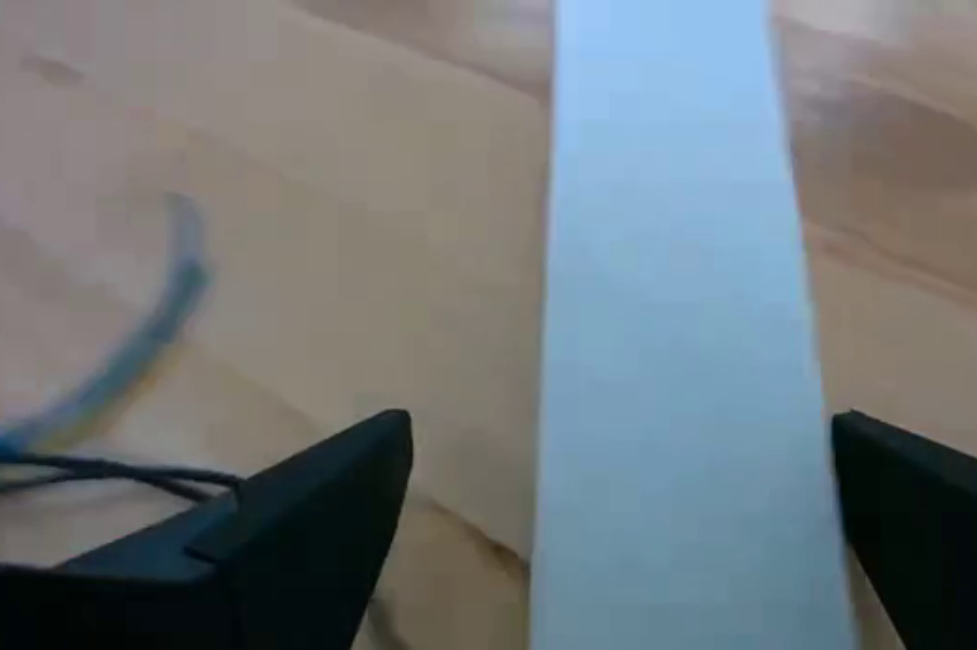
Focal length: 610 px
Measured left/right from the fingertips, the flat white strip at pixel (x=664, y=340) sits 4mm to the right.
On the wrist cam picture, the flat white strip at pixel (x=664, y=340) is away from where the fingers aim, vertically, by 19mm up.
